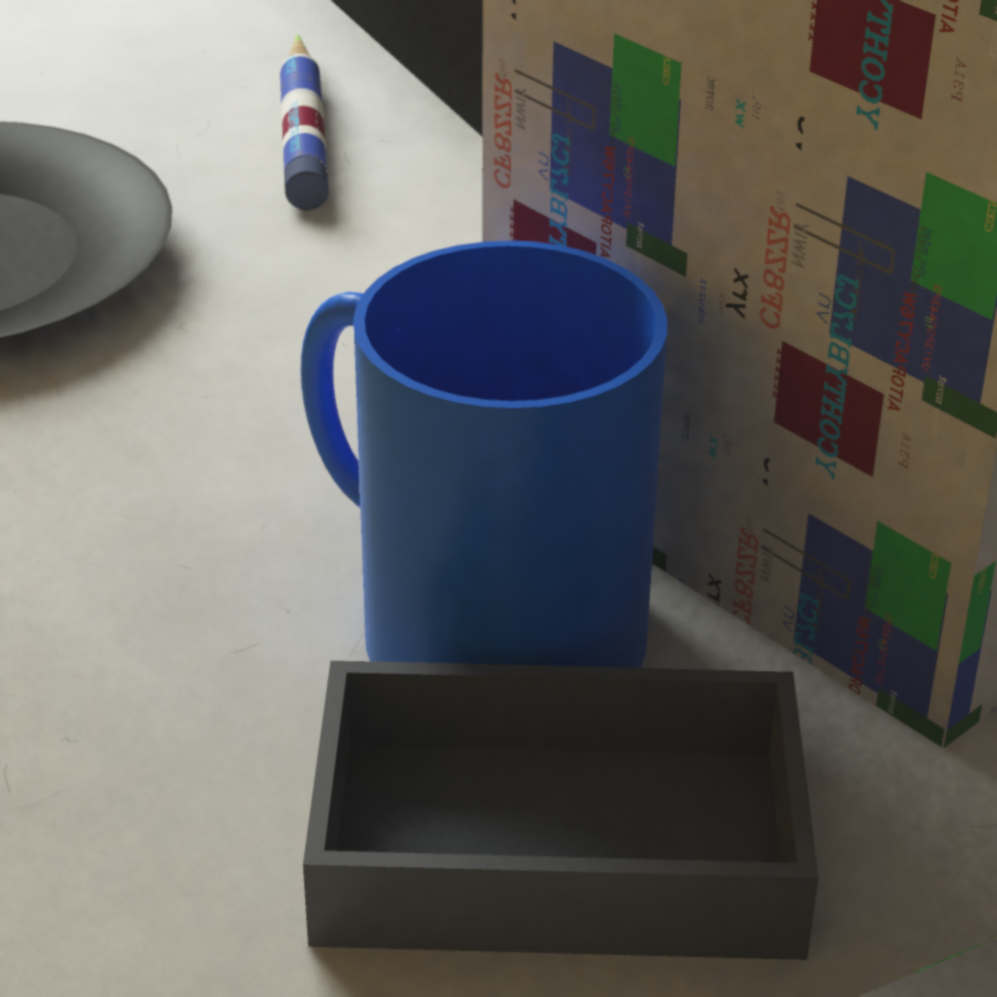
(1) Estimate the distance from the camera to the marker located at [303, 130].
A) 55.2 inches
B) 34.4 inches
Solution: B
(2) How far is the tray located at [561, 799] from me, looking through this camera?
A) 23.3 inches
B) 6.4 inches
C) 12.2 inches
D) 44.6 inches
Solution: A
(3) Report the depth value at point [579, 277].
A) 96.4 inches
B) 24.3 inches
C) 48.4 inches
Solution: B
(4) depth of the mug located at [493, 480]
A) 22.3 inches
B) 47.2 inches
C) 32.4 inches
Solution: A
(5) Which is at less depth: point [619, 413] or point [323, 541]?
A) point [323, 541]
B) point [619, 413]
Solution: B
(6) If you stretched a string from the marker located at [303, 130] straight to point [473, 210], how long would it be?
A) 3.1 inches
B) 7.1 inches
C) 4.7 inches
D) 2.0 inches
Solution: A
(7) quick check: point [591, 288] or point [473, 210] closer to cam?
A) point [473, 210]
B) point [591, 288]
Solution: B
